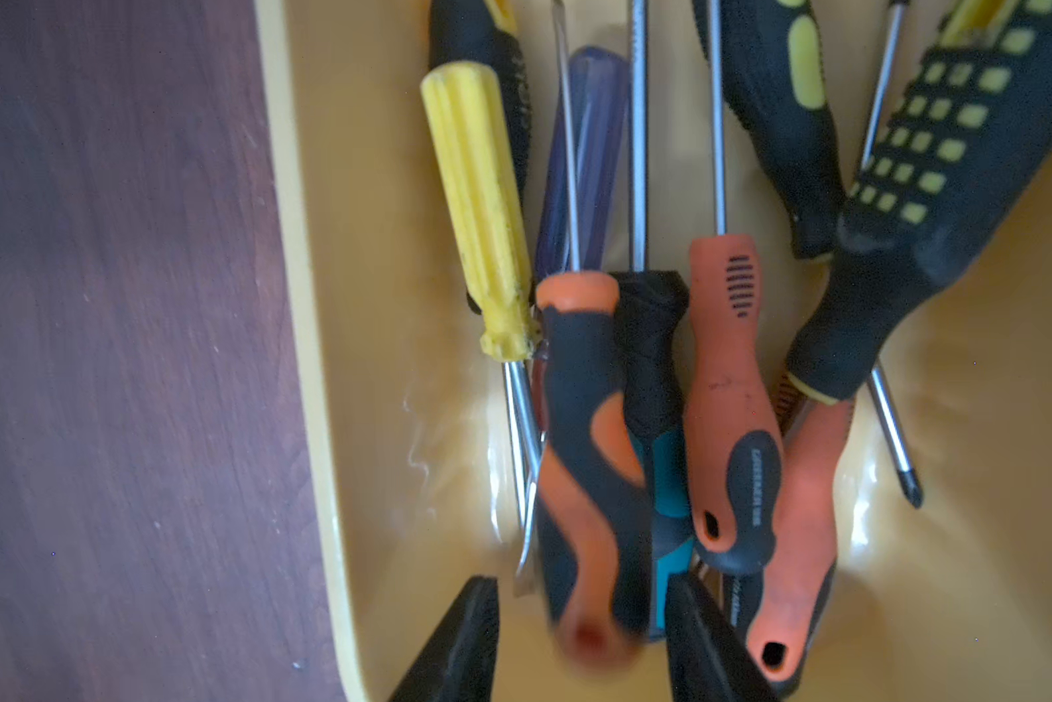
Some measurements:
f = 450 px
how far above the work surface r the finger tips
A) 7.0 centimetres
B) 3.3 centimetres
A
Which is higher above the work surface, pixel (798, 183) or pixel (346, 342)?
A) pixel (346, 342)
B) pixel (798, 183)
A
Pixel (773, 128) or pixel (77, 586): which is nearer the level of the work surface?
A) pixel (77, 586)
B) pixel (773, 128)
A
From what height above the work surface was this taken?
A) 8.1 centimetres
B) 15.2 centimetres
B
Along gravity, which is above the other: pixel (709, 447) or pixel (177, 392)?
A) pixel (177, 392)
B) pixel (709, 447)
B
